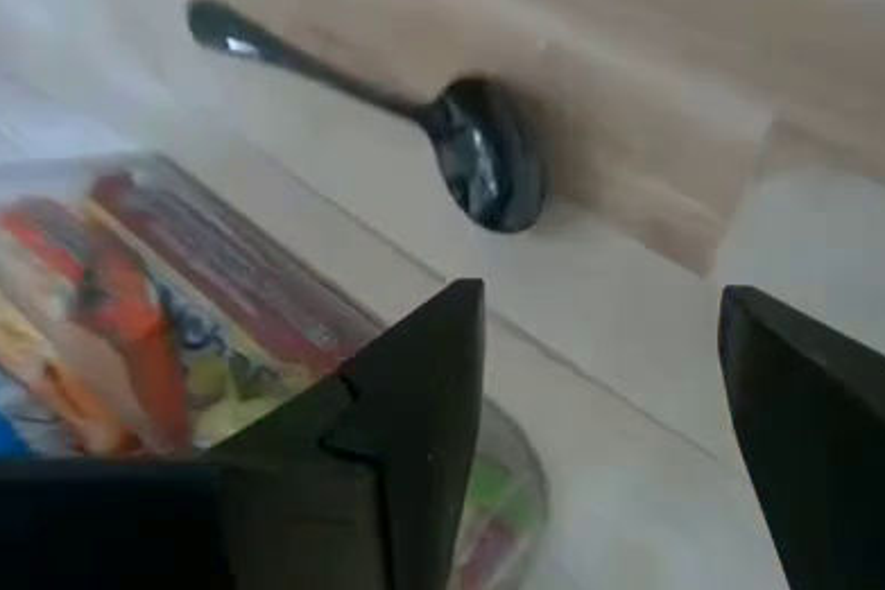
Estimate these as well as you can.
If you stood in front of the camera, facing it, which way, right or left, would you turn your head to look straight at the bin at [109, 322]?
Right.
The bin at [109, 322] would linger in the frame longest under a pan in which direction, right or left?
Left.
